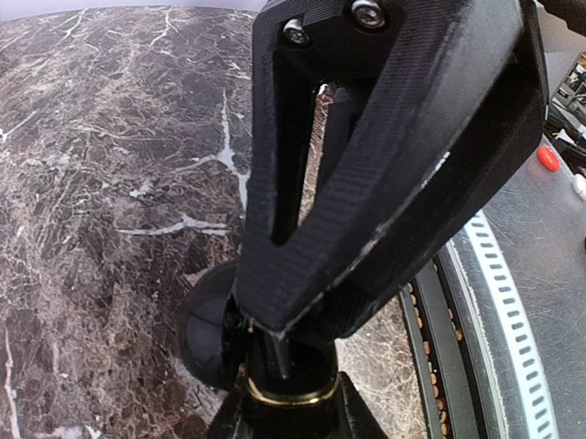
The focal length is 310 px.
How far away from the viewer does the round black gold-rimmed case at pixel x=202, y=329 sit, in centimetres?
6.1 cm
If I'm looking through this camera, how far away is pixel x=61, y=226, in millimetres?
170 mm
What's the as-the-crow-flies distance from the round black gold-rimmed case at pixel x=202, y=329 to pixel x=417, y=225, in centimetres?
4.9 cm
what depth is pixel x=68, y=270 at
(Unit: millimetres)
155 mm
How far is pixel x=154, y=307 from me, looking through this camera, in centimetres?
15.7 cm
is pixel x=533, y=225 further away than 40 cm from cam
no
